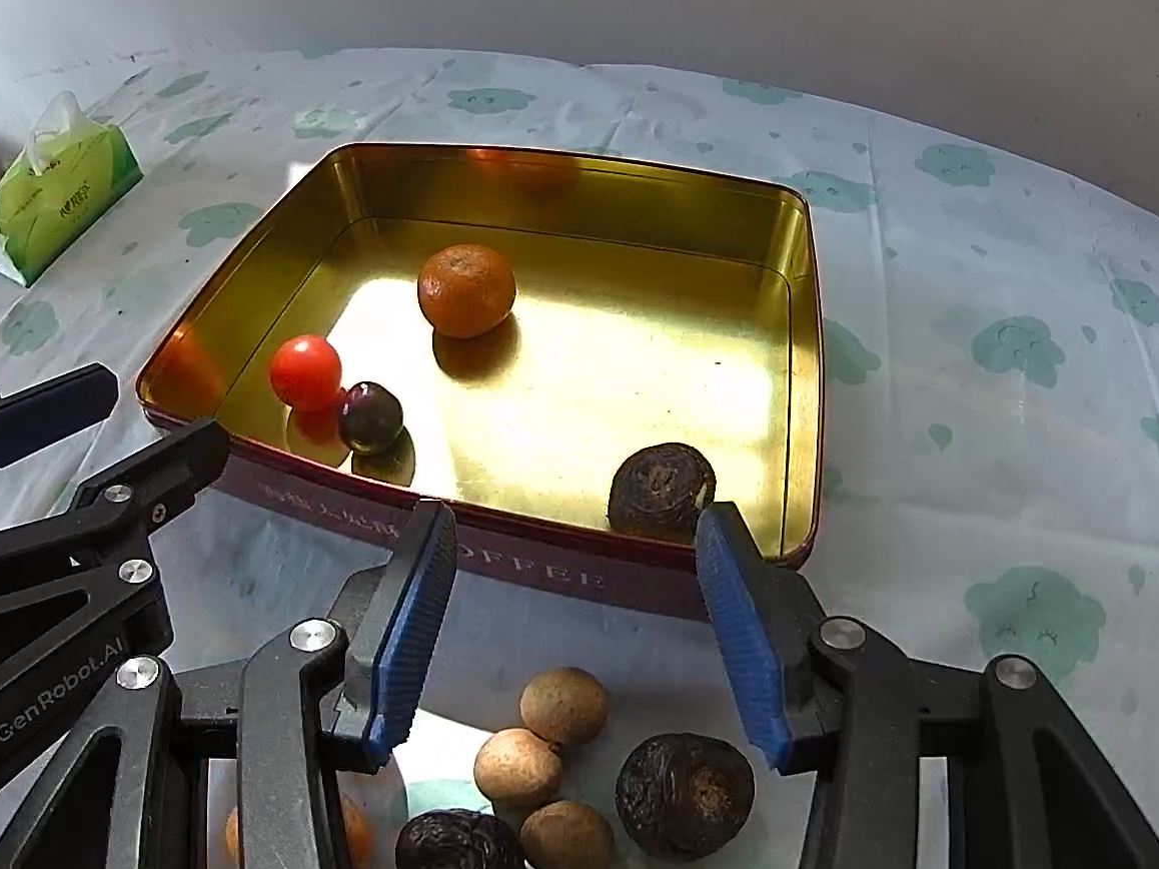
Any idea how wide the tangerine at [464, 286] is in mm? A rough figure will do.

About 41 mm.

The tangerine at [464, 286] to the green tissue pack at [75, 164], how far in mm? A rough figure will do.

About 353 mm.

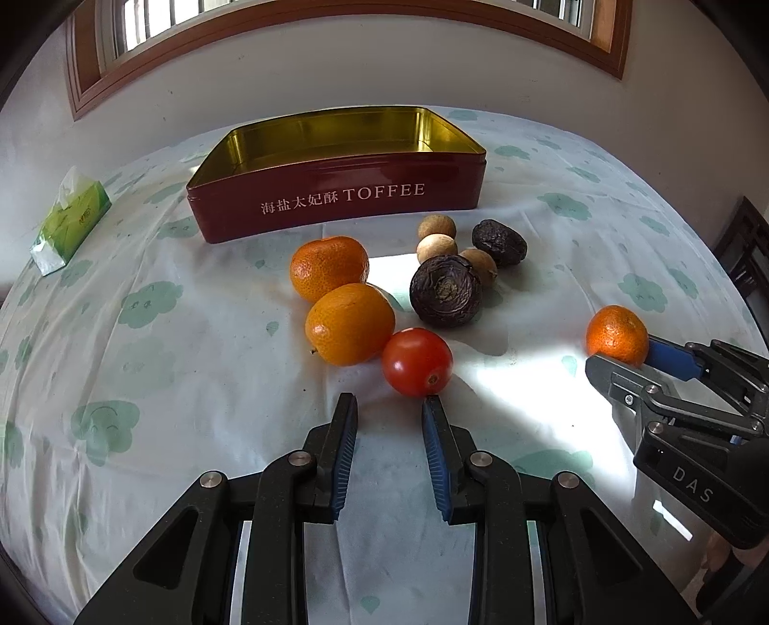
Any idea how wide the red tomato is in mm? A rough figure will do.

About 29 mm.

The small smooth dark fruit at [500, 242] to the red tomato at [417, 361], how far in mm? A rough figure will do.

About 100 mm.

